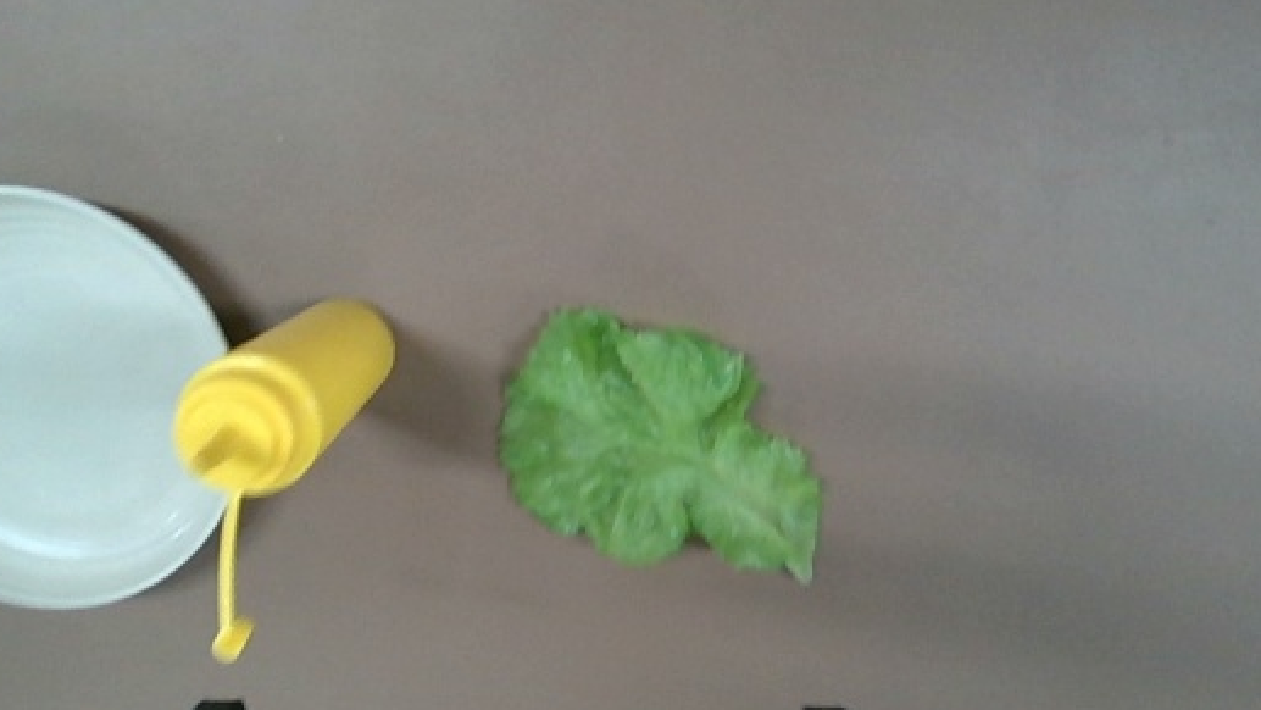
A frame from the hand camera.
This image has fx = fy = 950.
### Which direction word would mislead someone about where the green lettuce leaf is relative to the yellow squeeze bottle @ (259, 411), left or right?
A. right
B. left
B. left

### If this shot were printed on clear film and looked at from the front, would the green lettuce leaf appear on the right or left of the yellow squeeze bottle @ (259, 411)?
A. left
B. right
B. right

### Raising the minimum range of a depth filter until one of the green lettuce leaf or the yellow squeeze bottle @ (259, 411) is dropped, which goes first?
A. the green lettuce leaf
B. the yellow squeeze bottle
B. the yellow squeeze bottle

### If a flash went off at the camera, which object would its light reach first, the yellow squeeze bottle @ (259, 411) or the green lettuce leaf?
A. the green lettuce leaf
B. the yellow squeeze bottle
B. the yellow squeeze bottle

